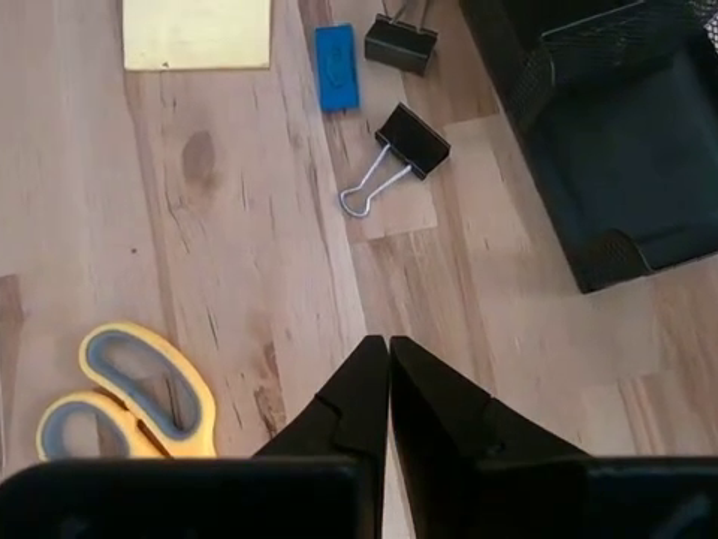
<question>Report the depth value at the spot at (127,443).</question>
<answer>about 21.3 centimeters</answer>
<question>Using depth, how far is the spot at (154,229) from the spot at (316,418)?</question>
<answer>about 19.7 centimeters</answer>
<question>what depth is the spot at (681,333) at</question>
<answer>about 22.1 centimeters</answer>
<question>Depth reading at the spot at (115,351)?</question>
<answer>about 22.5 centimeters</answer>
